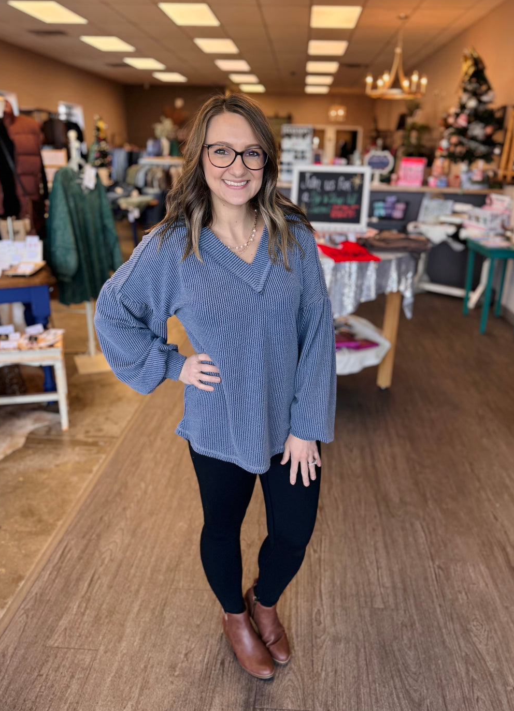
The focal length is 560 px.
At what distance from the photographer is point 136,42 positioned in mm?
8826

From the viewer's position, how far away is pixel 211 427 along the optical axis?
1.32 meters

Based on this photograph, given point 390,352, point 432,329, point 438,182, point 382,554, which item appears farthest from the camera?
point 438,182

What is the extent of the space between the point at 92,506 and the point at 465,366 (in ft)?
8.82

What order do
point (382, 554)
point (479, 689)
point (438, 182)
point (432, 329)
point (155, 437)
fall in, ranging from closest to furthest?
1. point (479, 689)
2. point (382, 554)
3. point (155, 437)
4. point (432, 329)
5. point (438, 182)

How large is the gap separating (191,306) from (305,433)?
403 millimetres

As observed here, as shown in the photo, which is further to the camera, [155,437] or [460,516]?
[155,437]

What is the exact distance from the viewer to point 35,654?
1.60m

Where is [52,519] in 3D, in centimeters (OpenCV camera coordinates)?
(-81, 64, 220)

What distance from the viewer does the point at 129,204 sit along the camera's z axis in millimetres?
7711

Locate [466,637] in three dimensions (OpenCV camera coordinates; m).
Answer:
(0.63, 0.85, 1.70)

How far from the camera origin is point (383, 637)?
1.70 metres

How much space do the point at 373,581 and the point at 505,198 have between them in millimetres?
4415

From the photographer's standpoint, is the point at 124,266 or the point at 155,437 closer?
the point at 124,266

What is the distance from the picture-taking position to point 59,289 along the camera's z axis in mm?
3506

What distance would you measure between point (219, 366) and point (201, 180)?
409 millimetres

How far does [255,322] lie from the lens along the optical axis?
3.91ft

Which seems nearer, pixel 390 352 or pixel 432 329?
pixel 390 352

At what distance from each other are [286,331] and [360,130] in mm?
17489

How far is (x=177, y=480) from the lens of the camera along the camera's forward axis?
2.47 meters

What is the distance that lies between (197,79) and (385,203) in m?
10.3

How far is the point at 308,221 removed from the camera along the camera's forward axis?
1.34 m

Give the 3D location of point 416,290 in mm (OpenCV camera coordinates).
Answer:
(1689, -690, 6003)
